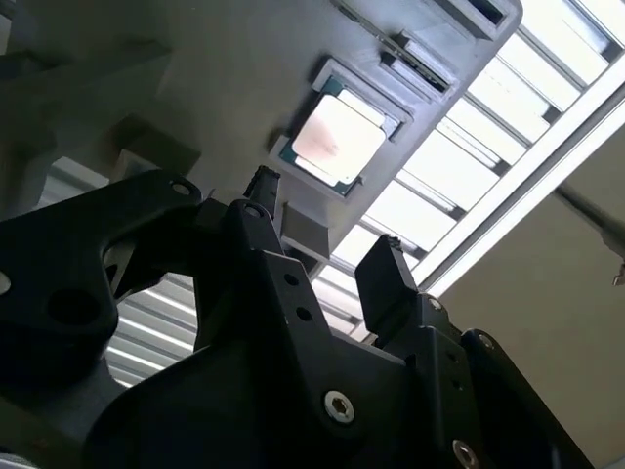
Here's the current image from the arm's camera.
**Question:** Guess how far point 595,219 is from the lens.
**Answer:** 43.8 cm

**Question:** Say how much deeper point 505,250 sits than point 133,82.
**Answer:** 110.6 cm

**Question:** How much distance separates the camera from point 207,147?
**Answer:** 23.0 cm

